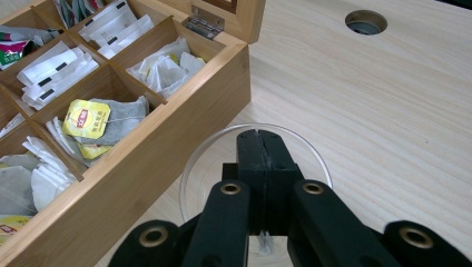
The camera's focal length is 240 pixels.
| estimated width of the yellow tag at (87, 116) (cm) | 3 |
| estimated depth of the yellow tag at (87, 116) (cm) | 18 |
